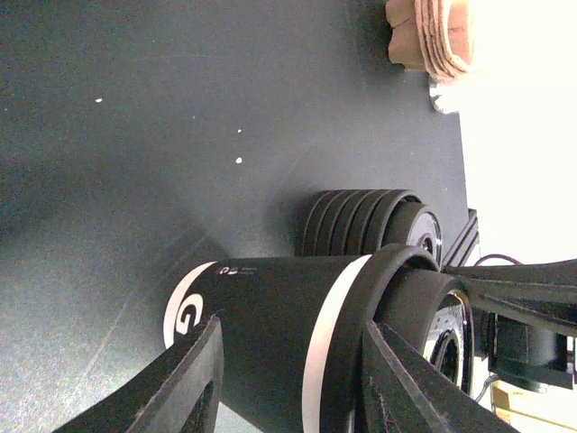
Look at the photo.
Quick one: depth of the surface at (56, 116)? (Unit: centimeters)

About 13.5 centimeters.

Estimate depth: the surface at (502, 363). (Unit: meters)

Estimated at 0.365 meters.

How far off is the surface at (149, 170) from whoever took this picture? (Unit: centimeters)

16.4 centimeters from the camera.

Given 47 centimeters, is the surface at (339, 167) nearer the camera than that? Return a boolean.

True

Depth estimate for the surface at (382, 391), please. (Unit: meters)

Estimated at 0.083 meters.

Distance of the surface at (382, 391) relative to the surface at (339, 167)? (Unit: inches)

I get 8.9 inches.

